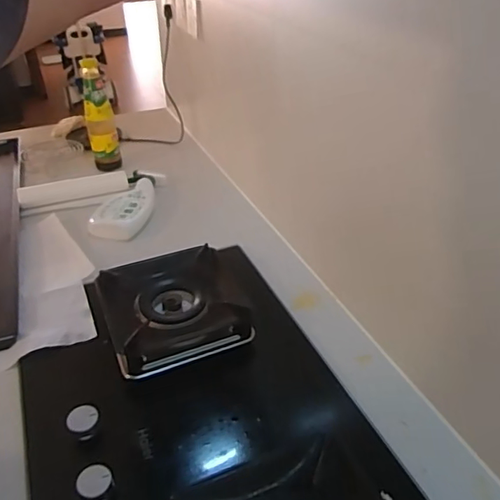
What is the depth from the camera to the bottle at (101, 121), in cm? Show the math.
Edge pixels: (85, 57), (111, 171)
Real size parallel to the image plane: about 27.2 cm
Apparent size = sqrt((111 - 85)^2 + (171 - 57)^2) = 117 px
Focal length: about 490 px
Depth = focal length * real size / apparent size = 490 * 27.2 / 117 = 113.9 cm
